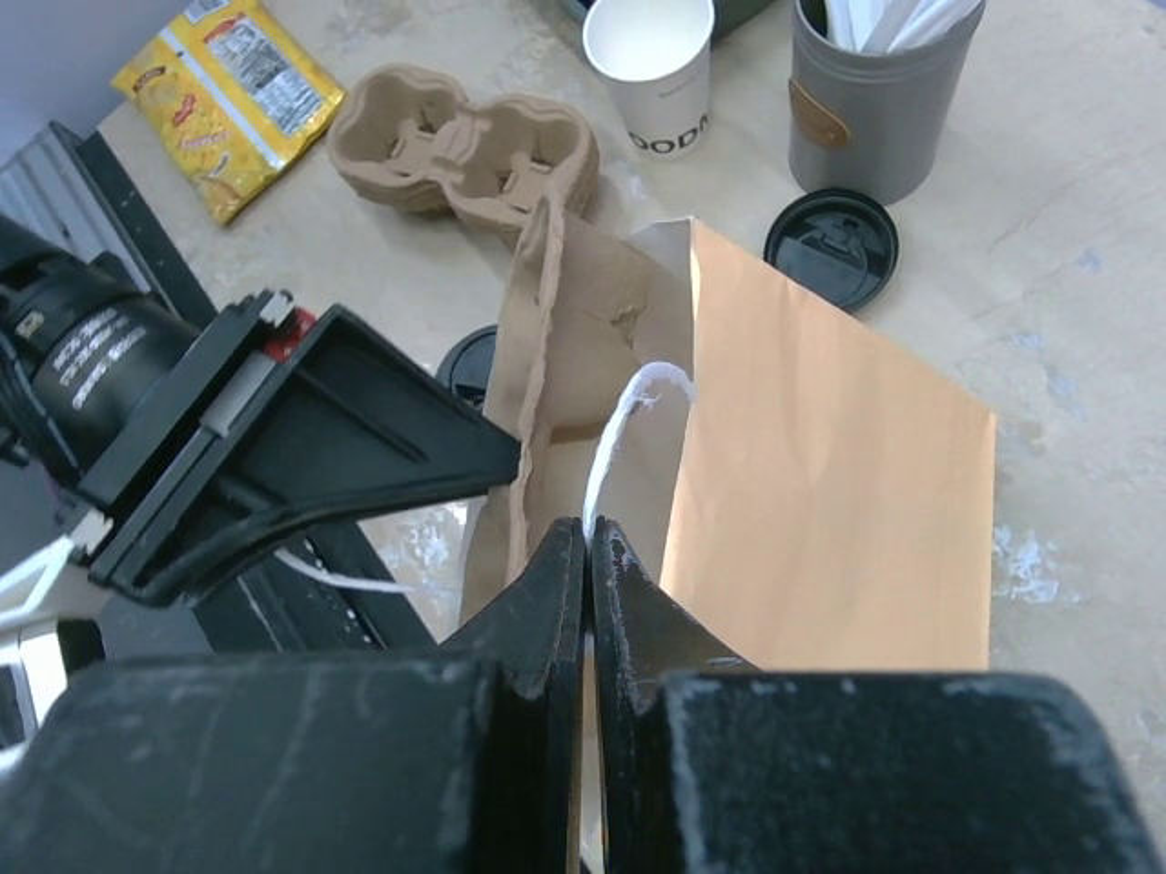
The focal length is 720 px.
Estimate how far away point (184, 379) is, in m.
0.203
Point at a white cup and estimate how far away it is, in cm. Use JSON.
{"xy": [645, 46], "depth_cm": 49.7}
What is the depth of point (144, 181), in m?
0.711
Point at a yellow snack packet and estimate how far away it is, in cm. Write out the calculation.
Pixel: (232, 95)
Edges: (169, 152), (291, 37)
Size in the image = sqrt((291 - 169)^2 + (152 - 37)^2) = 168 px
True size ≈ 16.2 cm
Distance from the camera = focal length * true size / size in the image = 720 * 16.2 / 168 = 69.4 cm
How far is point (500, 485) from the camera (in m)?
0.245
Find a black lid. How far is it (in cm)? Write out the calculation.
Pixel: (831, 241)
Edges: (785, 211), (890, 274)
Size in the image = sqrt((890 - 785)^2 + (274 - 211)^2) = 122 px
True size ≈ 8.8 cm
Distance from the camera = focal length * true size / size in the image = 720 * 8.8 / 122 = 51.9 cm
